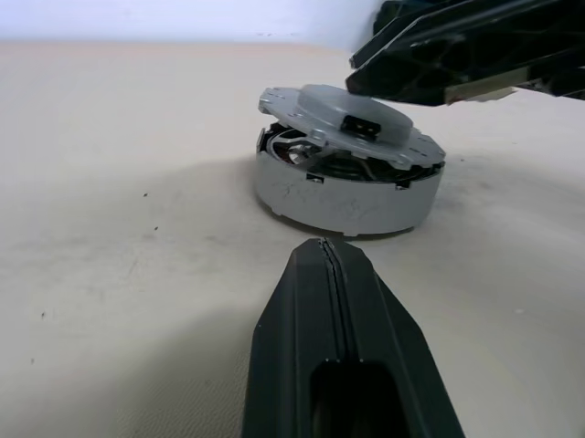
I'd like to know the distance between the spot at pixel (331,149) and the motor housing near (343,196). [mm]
Around 19 mm.
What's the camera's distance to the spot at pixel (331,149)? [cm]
Looks like 13.4 cm.
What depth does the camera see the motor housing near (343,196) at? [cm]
I'd say 12.9 cm.
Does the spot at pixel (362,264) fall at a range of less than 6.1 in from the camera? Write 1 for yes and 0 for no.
1
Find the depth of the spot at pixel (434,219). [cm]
The depth is 16.1 cm.
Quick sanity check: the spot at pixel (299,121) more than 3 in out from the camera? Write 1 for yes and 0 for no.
1
